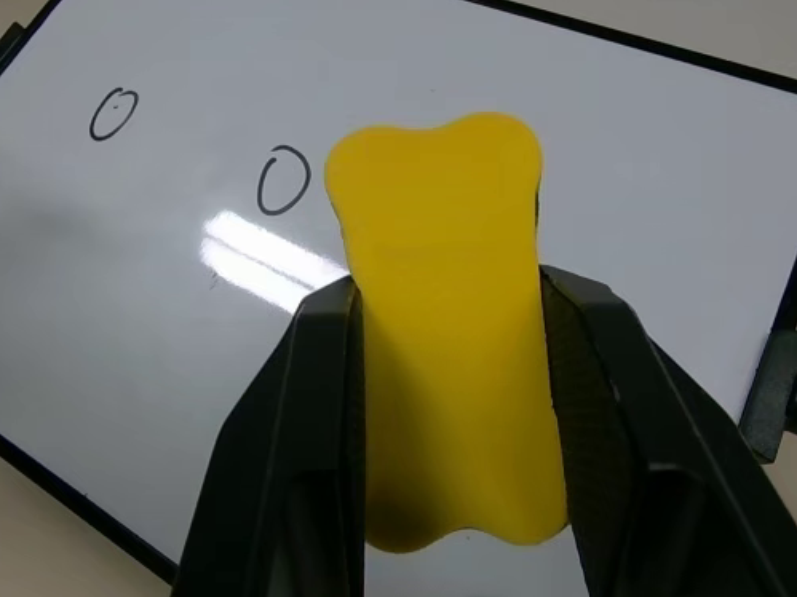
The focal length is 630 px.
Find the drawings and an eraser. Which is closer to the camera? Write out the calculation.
Drawings: at (285, 181), depth ≈ 20.2 cm
Eraser: at (446, 320), depth ≈ 9.2 cm
Compare the depths: 9.2 < 20.2
Closer: eraser
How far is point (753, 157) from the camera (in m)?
0.182
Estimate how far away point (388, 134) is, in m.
0.107
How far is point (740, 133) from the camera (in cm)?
18.6
